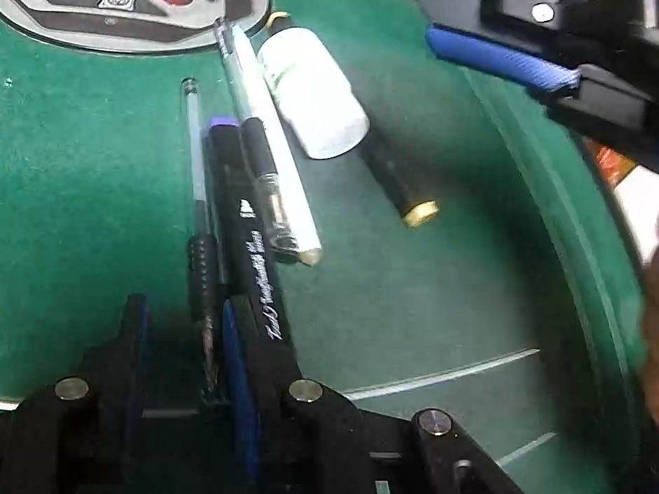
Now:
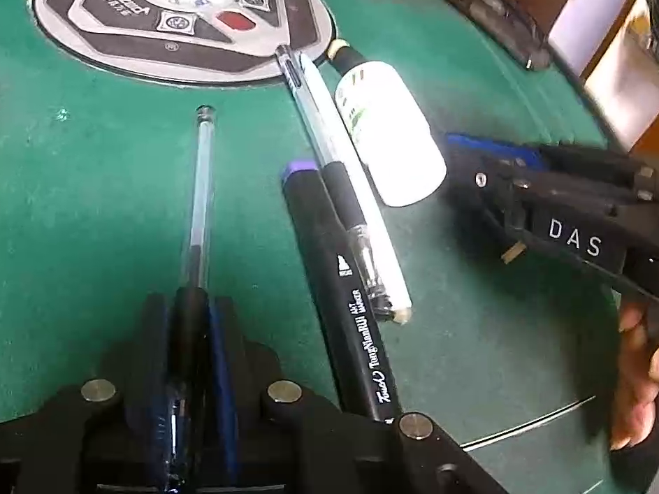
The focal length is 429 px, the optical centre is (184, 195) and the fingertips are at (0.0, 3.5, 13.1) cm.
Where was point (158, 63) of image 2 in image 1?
[99, 36]
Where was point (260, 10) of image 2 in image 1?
out of view
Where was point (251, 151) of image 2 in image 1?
[181, 112]
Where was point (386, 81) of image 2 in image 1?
[307, 44]
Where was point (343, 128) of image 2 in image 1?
[265, 89]
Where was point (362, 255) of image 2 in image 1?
[269, 200]
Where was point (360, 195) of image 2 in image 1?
[274, 148]
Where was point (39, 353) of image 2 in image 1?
out of view
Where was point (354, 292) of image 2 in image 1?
[253, 232]
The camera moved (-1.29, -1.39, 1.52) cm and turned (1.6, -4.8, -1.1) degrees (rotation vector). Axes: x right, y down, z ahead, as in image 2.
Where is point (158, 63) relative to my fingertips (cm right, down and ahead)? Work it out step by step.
In image 1: (99, 36)
Lens distortion: too large to triangulate
Estimated depth ≈ 20.6 cm
Right of the camera ≈ -1.3 cm
Down from the camera ≈ -6.6 cm
From the fingertips = (right, down, depth) - fingertips = (-1.3, -6.6, 20.6) - (0.0, 3.5, 13.1) = (-1.3, -10.1, 7.5) cm
Would the fingertips close on that exact spot? no
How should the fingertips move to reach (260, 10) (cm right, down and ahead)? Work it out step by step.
In image 1: out of view, so can't triangulate
Estimated depth ≈ 25.0 cm
Right of the camera ≈ 4.8 cm
Down from the camera ≈ -11.7 cm
From the fingertips = (right, down, depth) - fingertips = (4.8, -11.7, 25.0) - (0.0, 3.5, 13.1) = (4.8, -15.2, 11.9) cm
Would the fingertips close on that exact spot? no
